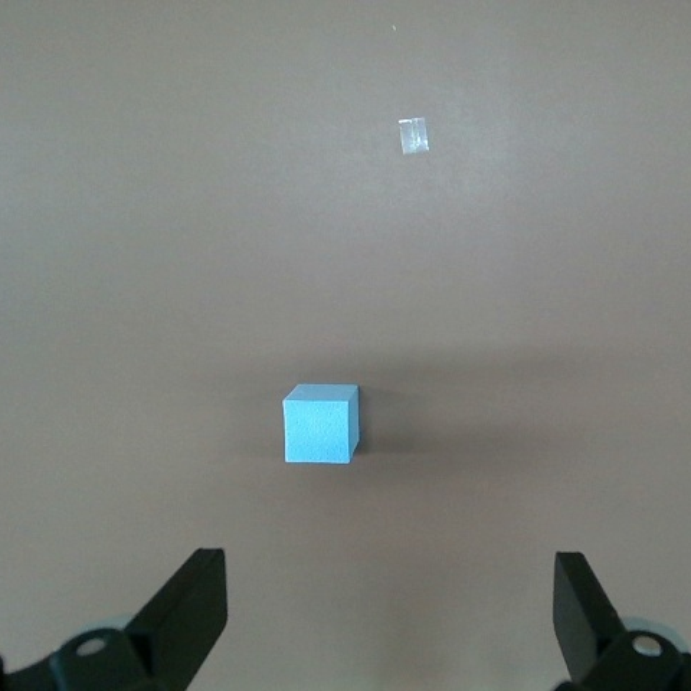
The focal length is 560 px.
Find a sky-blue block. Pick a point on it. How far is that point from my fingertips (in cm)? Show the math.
Where the fingertips would meet: pixel (392, 562), depth ≈ 16.4 cm
Sky-blue block: pixel (318, 411), depth ≈ 50.2 cm
Ahead = object depth - fingertip depth = 50.2 - 16.4 = 33.8 cm
Right of the fingertips ≈ -8.7 cm
Down from the fingertips ≈ -0.9 cm
Total distance = sqrt(ahead^2 + right^2 + down^2) = sqrt(33.8^2 + (-8.7)^2 + (-0.9)^2) = 34.9 cm
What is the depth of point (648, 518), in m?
0.58
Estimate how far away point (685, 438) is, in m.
0.56
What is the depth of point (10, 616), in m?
0.61
